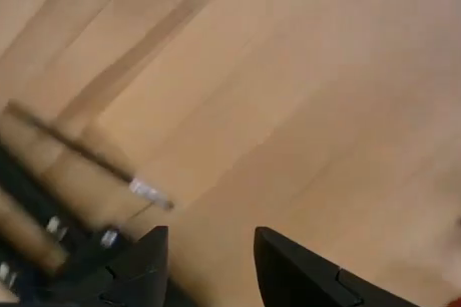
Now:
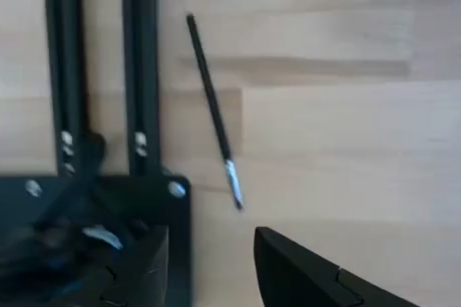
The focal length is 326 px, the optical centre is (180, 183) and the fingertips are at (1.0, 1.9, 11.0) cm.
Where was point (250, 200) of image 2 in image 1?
[174, 194]
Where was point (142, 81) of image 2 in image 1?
[15, 183]
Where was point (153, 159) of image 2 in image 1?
[73, 228]
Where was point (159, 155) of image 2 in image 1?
[77, 221]
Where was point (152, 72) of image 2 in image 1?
[16, 171]
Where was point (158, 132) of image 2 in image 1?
[61, 206]
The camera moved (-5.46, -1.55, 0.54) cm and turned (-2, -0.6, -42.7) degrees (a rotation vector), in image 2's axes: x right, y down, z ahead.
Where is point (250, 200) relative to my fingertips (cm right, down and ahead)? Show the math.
Same point in image 1: (174, 194)
Lens distortion: small
Corrected for the turn = (174, 194) rotated by (2, 0.6, 42.7) degrees = (175, 178)
Shift in x = 175 - 250 = -75 px
Pixels from centre = 175 - 180 = -5 px
Depth = (focal length * move right - pixels from centre * move ahead) / shift = (326 * (-5.46) - (-5) * 0.54) / (-75) = (-1779.96 - (-2.7)) / (-75) = -1777.26 / (-75) = 23.7 cm
Right of the camera = (x - centre x) * depth / focal length = (250 - 180) * 23.7 / 326 = 5.1 cm
Down from the camera = (y - centre y) * depth / focal length = (200 - 183) * 23.7 / 326 = 1.2 cm
From the fingertips = (right, down, depth) - fingertips = (5.1, 1.2, 23.7) - (1.0, 1.9, 11.0) = (4.1, -0.7, 12.7) cm
Between the fingers? no
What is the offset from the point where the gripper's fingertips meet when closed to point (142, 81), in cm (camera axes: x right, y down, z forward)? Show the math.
Same point in image 1: (15, 183)
Lens distortion: small
Corrected for the turn = (15, 183) rotated by (2, 0.6, 42.7) degrees = (66, 62)
Shift in x = 66 - 142 = -76 px
Pixels from centre = 66 - 180 = -114 px
Depth = (focal length * move right - pixels from centre * move ahead) / shift = (326 * (-5.46) - (-114) * 0.54) / (-76) = (-1779.96 - (-61.56)) / (-76) = -1718.4 / (-76) = 22.6 cm
Right of the camera = (x - centre x) * depth / focal length = (142 - 180) * 22.6 / 326 = -2.6 cm
Down from the camera = (y - centre y) * depth / focal length = (81 - 183) * 22.6 / 326 = -7.1 cm
From the fingertips = (right, down, depth) - fingertips = (-2.6, -7.1, 22.6) - (1.0, 1.9, 11.0) = (-3.6, -9.0, 11.6) cm
Between the fingers? no
